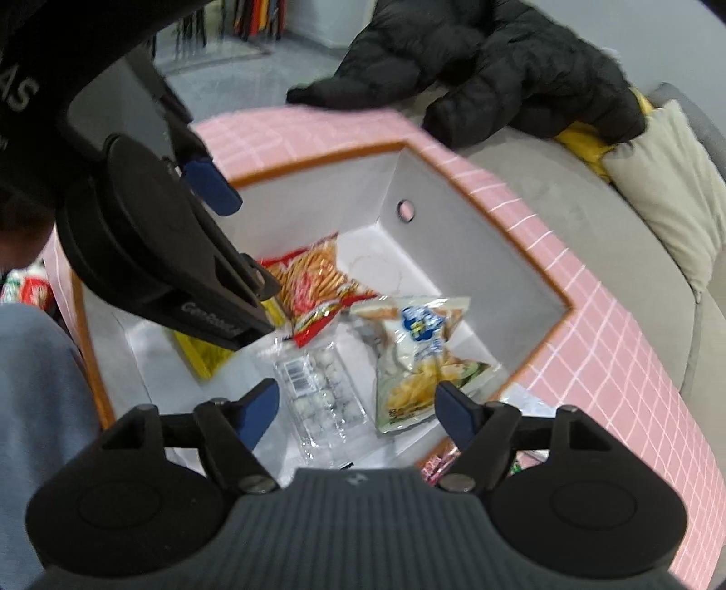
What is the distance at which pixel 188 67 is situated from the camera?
1.443 m

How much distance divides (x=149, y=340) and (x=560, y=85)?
804 millimetres

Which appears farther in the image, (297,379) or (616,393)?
(616,393)

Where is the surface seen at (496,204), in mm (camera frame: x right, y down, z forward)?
(203, -150, 457)

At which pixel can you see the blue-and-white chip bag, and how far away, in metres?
[421,349], 0.247 metres

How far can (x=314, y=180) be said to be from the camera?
10.34 inches

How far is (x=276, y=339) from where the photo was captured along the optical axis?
0.906 ft

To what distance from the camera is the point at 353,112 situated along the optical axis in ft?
1.721

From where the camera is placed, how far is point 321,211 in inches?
11.88

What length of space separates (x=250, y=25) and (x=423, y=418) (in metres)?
2.597

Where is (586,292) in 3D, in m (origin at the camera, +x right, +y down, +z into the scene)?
(0.329, -0.019, 0.410)

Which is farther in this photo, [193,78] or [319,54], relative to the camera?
[319,54]

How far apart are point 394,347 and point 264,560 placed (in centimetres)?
21.9

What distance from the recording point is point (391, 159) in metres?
0.298

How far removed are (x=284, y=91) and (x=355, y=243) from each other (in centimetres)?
140.8

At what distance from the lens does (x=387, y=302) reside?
0.888 ft

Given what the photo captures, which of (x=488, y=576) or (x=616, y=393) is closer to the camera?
(x=488, y=576)

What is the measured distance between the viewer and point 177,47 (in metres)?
1.662
